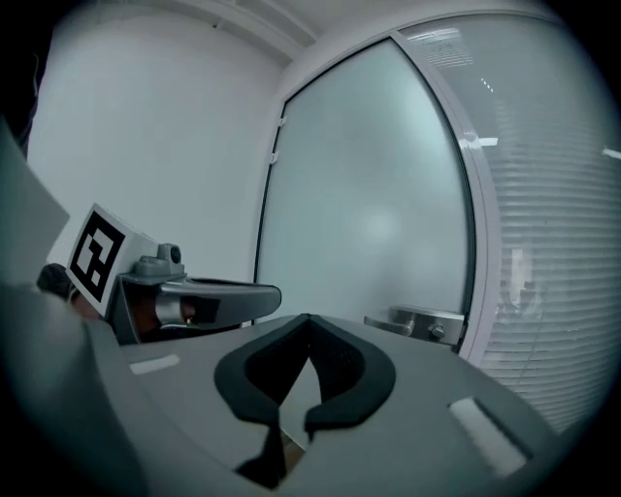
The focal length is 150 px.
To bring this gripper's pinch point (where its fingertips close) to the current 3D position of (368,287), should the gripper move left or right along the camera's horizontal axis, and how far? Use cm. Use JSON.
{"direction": "right", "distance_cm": 15.3}

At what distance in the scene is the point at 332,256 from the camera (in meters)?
0.447

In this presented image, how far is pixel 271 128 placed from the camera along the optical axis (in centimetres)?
81.8

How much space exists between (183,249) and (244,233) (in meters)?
0.339

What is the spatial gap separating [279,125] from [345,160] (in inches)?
27.88

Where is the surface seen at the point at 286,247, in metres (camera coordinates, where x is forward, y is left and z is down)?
(0.609, 0.106, 0.002)

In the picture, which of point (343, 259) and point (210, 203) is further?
point (210, 203)

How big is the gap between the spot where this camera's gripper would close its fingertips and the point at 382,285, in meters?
0.293

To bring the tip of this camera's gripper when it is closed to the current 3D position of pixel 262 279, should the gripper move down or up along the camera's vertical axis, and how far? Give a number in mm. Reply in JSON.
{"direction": "down", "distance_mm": 113}

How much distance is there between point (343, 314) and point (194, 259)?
0.766 meters

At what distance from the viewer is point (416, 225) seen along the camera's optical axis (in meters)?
0.289

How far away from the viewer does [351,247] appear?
15.88 inches

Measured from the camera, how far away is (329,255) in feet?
1.494

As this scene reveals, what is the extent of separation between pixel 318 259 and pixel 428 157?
1.396 feet

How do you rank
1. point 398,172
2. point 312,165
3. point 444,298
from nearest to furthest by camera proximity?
point 444,298 < point 398,172 < point 312,165

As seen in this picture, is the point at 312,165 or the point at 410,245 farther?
the point at 312,165

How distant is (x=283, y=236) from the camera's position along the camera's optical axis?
63.0 centimetres

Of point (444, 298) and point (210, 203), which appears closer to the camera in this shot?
point (444, 298)

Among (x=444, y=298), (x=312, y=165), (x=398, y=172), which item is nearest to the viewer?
(x=444, y=298)

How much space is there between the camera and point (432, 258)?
0.854 feet

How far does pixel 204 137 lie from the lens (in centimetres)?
63.9

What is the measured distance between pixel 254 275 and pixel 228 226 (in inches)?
12.06

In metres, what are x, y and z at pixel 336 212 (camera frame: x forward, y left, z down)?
(0.449, -0.077, -0.109)

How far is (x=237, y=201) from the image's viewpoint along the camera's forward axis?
75.9cm

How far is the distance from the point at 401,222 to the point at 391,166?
0.157 metres

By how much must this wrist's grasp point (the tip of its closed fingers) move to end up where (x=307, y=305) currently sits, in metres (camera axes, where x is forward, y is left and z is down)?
(0.392, 0.010, 0.156)

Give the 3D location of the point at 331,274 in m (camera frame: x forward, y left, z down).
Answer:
(0.444, -0.060, 0.085)
